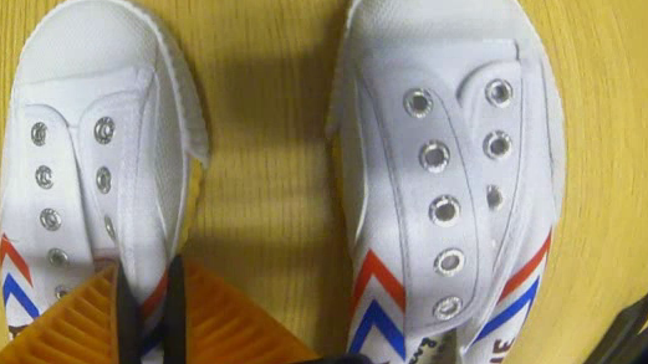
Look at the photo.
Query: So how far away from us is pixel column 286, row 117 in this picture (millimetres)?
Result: 162 millimetres
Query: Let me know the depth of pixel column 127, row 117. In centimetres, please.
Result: 12.5 centimetres
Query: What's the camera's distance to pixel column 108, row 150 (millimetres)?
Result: 125 millimetres
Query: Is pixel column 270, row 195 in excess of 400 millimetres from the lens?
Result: nope
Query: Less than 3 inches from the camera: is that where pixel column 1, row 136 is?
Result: nope
